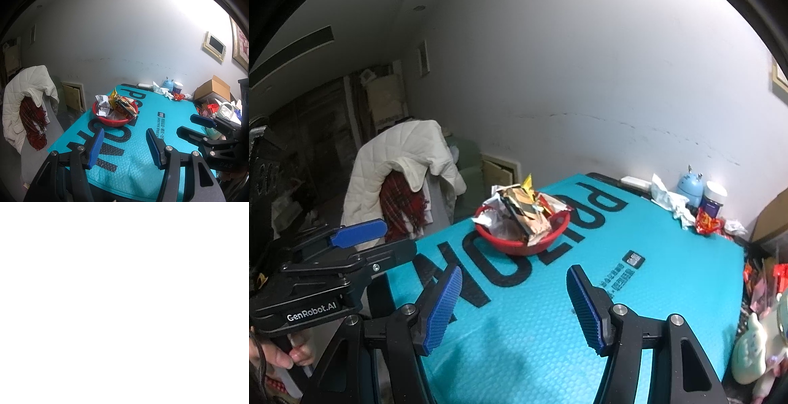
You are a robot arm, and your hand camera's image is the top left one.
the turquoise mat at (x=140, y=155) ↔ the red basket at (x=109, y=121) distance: 149 millimetres
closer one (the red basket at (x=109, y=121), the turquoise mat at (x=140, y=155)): the turquoise mat
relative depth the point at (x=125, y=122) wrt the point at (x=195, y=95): -274 millimetres
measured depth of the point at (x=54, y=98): 549 millimetres
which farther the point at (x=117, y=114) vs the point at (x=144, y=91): the point at (x=144, y=91)
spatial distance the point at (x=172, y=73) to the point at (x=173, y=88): 120 millimetres
